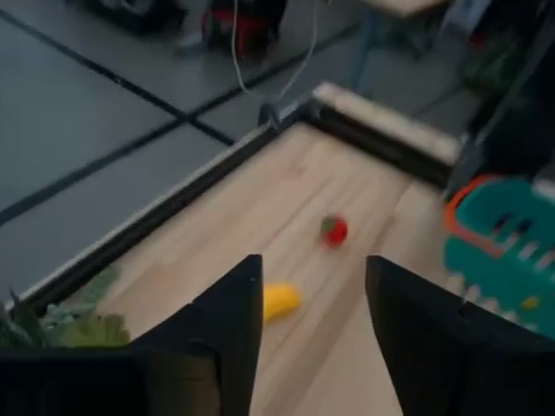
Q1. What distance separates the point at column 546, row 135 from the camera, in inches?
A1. Around 20.7 inches

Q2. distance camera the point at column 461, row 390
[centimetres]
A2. Around 6.0 centimetres

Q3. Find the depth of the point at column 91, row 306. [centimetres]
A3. Around 41.2 centimetres

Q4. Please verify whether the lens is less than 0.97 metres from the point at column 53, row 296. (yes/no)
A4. Yes

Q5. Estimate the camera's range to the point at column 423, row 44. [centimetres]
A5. Around 361.5 centimetres

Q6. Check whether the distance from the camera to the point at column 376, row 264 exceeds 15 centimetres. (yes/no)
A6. No

